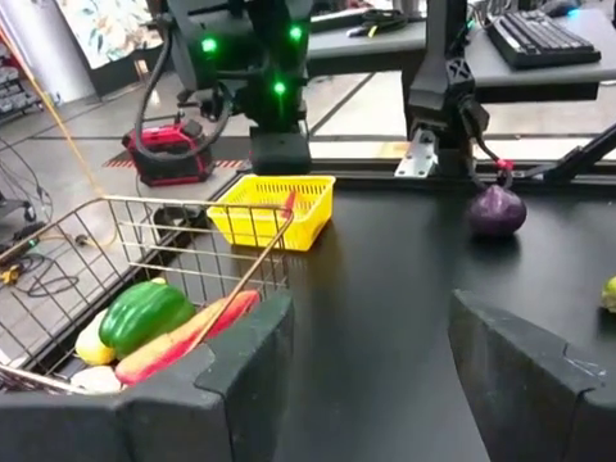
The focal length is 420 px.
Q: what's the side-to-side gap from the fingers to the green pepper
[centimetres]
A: left: 18.3 centimeters
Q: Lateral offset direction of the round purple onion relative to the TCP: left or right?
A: right
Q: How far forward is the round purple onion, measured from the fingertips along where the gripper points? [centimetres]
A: approximately 35.9 centimeters
